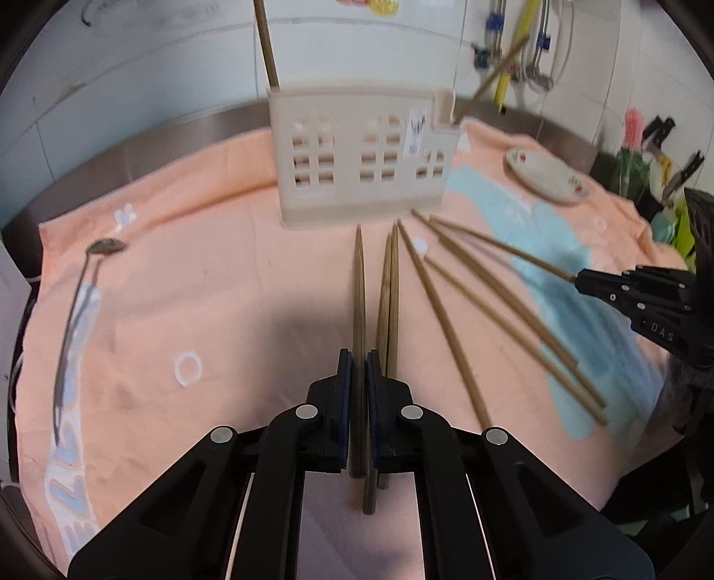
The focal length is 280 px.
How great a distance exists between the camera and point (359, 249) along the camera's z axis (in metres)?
0.254

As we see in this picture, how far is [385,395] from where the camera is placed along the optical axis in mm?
87

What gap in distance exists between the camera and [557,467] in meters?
0.128

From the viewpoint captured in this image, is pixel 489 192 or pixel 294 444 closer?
pixel 294 444

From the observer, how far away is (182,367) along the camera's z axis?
166 mm

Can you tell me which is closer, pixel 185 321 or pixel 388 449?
pixel 388 449

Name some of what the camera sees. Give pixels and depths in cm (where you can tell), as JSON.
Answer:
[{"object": "peach towel", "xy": [201, 289], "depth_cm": 21.3}, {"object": "beige utensil holder", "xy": [362, 155], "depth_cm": 23.0}, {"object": "brush", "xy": [633, 131]}, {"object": "chopstick", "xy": [358, 289], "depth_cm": 22.0}, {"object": "metal spoon", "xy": [104, 247]}]

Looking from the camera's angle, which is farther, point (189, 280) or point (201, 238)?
point (201, 238)

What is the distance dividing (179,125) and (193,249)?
161mm

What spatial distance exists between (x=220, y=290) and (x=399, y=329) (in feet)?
0.499

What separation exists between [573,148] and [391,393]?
0.696 m

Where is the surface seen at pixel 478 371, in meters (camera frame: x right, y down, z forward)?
(0.088, 0.061, 0.182)

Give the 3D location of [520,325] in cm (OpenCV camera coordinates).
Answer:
(14.1, 3.2, 21.1)

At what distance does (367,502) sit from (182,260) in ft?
0.849

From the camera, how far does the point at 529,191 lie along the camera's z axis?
0.391 meters

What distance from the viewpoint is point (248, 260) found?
0.240 metres

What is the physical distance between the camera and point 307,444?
0.220 ft

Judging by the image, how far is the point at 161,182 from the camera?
259mm
